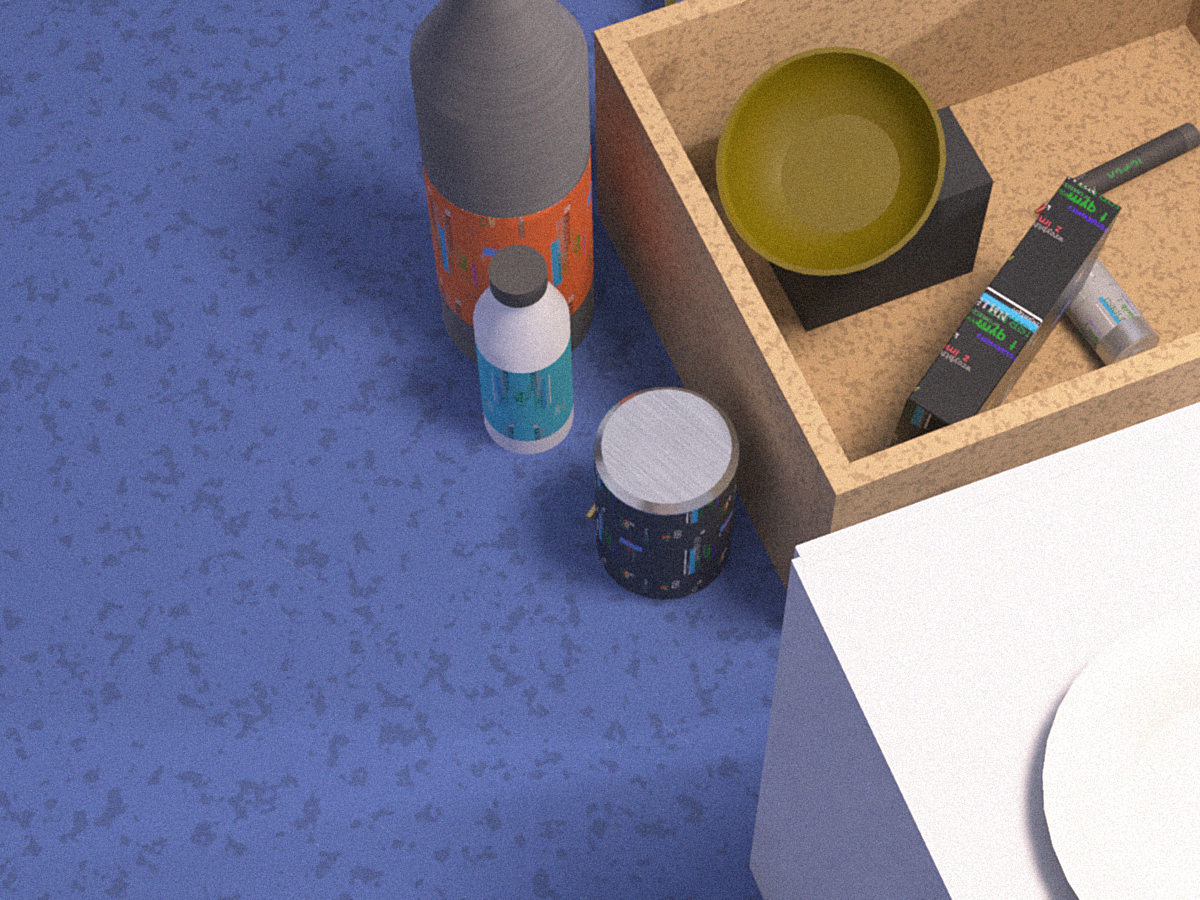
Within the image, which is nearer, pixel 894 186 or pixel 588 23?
pixel 894 186

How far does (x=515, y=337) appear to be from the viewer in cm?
121.3

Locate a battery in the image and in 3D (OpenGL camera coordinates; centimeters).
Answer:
(1110, 318), at (28.5, 7.3, -131.1)

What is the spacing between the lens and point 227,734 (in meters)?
1.235

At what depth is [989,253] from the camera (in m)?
1.370

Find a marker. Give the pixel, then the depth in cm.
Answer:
[1139, 160], 138.2 cm

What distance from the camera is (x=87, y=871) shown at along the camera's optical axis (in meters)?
1.200

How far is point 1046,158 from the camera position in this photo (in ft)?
4.601

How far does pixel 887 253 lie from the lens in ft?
4.012

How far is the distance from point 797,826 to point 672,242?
0.343 m

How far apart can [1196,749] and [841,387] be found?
0.513 m

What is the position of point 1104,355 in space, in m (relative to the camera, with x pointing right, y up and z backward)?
(0.283, 0.053, -1.315)

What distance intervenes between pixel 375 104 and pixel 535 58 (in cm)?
32.8

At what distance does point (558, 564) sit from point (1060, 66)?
45.1 cm

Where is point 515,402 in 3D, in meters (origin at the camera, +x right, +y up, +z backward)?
(-0.045, 0.026, -1.263)

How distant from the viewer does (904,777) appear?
842 millimetres

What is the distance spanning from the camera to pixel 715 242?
1176 mm

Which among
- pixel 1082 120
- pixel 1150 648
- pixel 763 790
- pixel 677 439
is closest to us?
pixel 1150 648
